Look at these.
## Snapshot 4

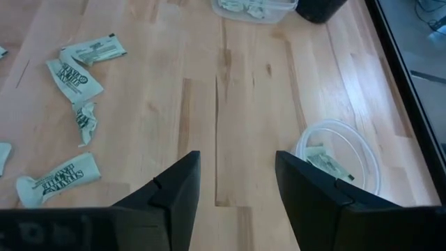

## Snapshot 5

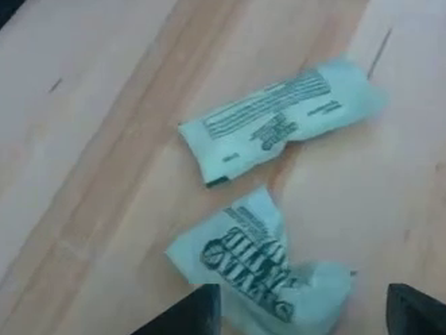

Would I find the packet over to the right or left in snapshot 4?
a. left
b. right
a
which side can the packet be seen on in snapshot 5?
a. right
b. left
a
